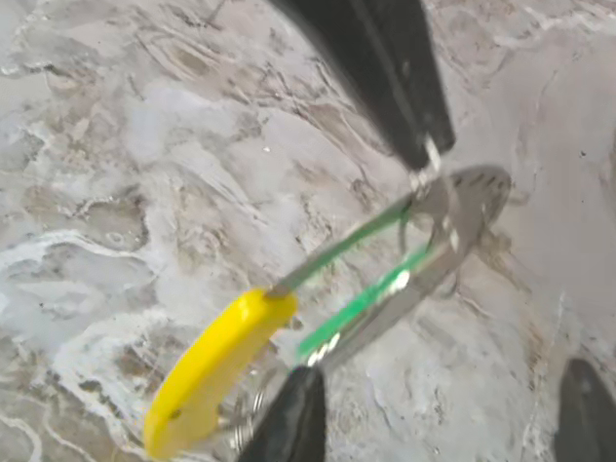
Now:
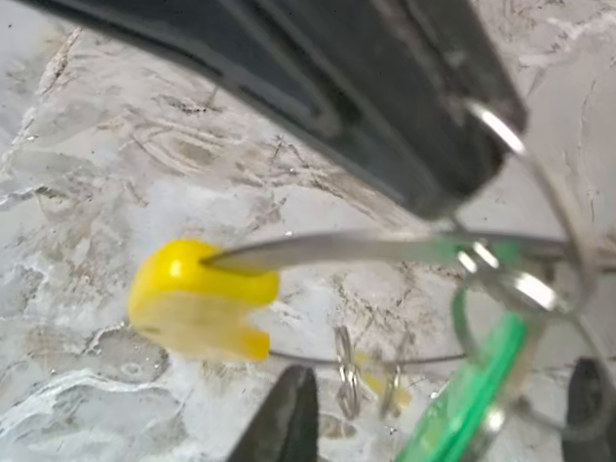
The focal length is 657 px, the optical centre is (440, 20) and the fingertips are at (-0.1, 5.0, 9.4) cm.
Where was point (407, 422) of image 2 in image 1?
[335, 306]
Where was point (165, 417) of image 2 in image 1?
[139, 283]
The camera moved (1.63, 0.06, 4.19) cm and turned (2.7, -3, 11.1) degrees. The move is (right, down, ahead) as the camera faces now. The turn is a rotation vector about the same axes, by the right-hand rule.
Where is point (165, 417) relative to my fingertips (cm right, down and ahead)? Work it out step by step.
Same point in image 1: (139, 283)
Lens distortion: small
Corrected for the turn = (139, 283) rotated by (-2.7, 3, -11.1) degrees = (232, 364)
Shift in x = 232 - 165 = 67 px
Pixels from centre = 232 - 440 = -208 px
Depth = (focal length * move right - pixels from centre * move ahead) / shift = (657 * 1.63 - (-208) * 4.19) / 67 = (1070.91 - (-871.52)) / 67 = 1942.43 / 67 = 29.0 cm
Right of the camera ≈ -12.2 cm
Down from the camera ≈ 16.4 cm
From the fingertips = (right, down, depth) - fingertips = (-12.2, 16.4, 29.0) - (-0.1, 5.0, 9.4) = (-12.1, 11.4, 19.6) cm
Between the fingers? no
